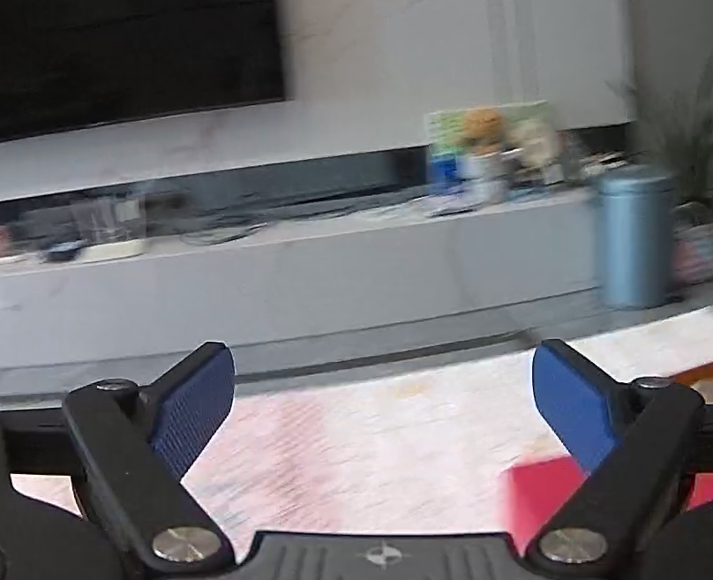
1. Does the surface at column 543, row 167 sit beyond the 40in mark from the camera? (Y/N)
Y
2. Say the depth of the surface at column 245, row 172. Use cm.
204.6
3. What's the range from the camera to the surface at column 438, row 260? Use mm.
1940
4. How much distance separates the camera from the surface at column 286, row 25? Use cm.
190.6
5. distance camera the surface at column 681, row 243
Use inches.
74.2
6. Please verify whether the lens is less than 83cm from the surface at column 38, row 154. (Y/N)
N
